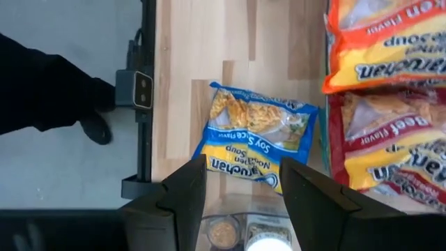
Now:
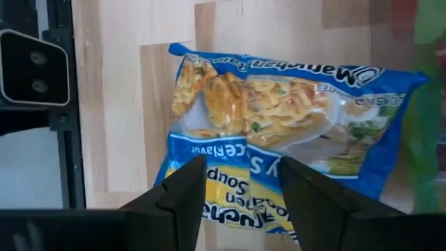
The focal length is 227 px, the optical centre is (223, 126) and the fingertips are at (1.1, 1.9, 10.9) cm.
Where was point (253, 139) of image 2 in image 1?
[250, 129]
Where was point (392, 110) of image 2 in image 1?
[306, 120]
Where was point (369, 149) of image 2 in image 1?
[300, 137]
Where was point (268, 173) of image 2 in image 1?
[256, 144]
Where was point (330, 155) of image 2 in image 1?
[284, 140]
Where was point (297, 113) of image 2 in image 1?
[269, 119]
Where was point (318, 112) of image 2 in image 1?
[277, 119]
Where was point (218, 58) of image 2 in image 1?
[235, 91]
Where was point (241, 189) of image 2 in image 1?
[242, 155]
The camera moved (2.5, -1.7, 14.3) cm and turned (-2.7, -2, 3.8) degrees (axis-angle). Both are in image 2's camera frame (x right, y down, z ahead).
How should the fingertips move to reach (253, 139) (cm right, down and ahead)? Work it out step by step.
Match in image 1: (250, 129)
Lens distortion: small
Without the rotation = (250, 129) rotated by (2.7, 2, -3.8) degrees = (258, 116)
Disparity in y = 116 - 139 = -23 px
Pixels from centre = 116 - 126 = -10 px
Depth = (focal length × move down - pixels from centre × move ahead) / disparity = (227 × (-1.7) - (-10) × 14.3) / (-23) = (-385.9 - (-143)) / (-23) = -242.9 / (-23) = 10.6 cm
Right of the camera = (x - centre x) × depth / focal length = (253 - 223) × 10.6 / 227 = 1.4 cm
Down from the camera = (y - centre y) × depth / focal length = (139 - 126) × 10.6 / 227 = 0.6 cm
From the fingertips = (right, down, depth) - fingertips = (1.4, 0.6, 10.6) - (1.1, 1.9, 10.9) = (0.3, -1.3, -0.3) cm
Between the fingers? maybe
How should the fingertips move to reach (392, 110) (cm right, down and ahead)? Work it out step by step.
Match in image 1: (306, 120)
Lens distortion: small
Without the rotation = (306, 120) rotated by (2.7, 2, -3.8) degrees = (314, 103)
Disparity in x = 314 - 392 = -78 px
Pixels from centre = 314 - 223 = 91 px
Depth = (focal length × move right - pixels from centre × move ahead) / disparity = (227 × 2.5 - 91 × 14.3) / (-78) = (567.5 - 1301.3) / (-78) = -733.8 / (-78) = 9.4 cm
Right of the camera = (x - centre x) × depth / focal length = (392 - 223) × 9.4 / 227 = 7.0 cm
Down from the camera = (y - centre y) × depth / focal length = (110 - 126) × 9.4 / 227 = -0.7 cm
From the fingertips = (right, down, depth) - fingertips = (7.0, -0.7, 9.4) - (1.1, 1.9, 10.9) = (5.9, -2.6, -1.5) cm
Between the fingers? no
